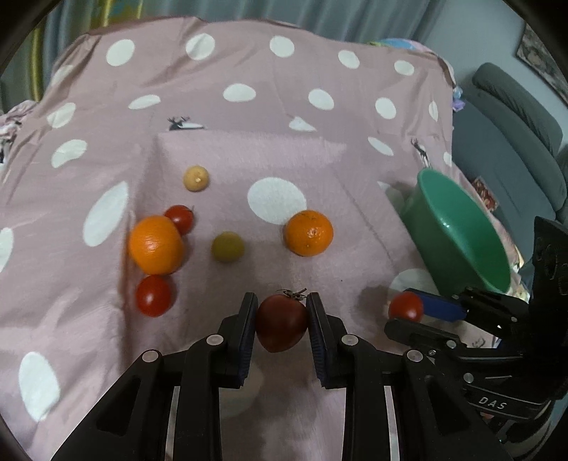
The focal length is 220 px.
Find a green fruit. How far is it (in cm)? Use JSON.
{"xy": [227, 246], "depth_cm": 17.1}
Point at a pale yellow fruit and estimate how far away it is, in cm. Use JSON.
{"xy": [196, 178], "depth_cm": 20.5}
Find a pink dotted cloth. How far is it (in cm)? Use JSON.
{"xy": [249, 89], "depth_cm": 38.7}
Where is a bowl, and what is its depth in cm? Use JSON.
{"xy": [458, 227], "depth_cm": 29.0}
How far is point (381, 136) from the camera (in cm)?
46.1
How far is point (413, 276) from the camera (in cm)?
19.4
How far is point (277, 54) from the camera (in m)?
0.387
